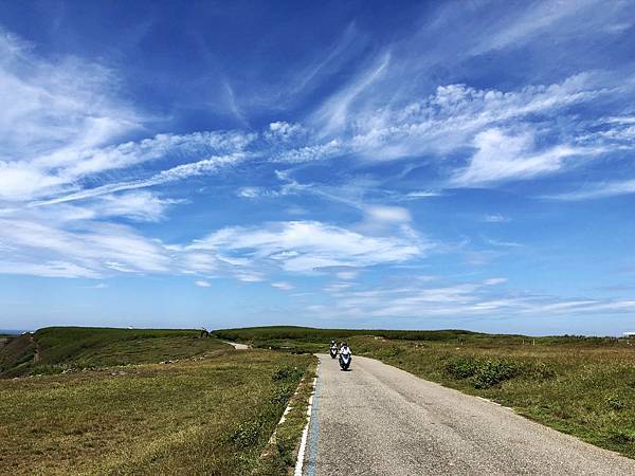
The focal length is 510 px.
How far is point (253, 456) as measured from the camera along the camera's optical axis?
1148 cm

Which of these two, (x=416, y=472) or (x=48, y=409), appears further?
(x=48, y=409)

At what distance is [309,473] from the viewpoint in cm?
998

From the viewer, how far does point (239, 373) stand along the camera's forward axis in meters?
38.3

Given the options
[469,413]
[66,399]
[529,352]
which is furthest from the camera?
[529,352]

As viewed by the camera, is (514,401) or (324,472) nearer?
(324,472)

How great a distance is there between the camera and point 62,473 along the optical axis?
42.7ft

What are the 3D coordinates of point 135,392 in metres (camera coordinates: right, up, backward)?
(-9.83, -8.40, -27.50)

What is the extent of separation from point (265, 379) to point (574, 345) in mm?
59150

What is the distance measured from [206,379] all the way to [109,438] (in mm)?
17645

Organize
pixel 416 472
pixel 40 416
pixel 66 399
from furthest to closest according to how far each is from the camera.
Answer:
pixel 66 399 → pixel 40 416 → pixel 416 472

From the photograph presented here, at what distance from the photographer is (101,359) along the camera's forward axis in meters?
71.4

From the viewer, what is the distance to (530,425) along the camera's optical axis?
1523 centimetres

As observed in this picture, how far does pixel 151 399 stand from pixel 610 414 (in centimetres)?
2023

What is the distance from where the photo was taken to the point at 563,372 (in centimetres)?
2595

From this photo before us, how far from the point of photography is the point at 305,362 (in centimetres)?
4928

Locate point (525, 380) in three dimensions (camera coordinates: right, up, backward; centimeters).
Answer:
(1061, -726, -2591)

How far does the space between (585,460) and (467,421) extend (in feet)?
16.4

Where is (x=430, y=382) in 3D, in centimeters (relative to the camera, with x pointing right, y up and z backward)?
(658, -843, -2962)

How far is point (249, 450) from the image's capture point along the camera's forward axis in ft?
40.6

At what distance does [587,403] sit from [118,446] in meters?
16.0

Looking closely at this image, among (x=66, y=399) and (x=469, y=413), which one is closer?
(x=469, y=413)

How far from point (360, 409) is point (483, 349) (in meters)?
47.8
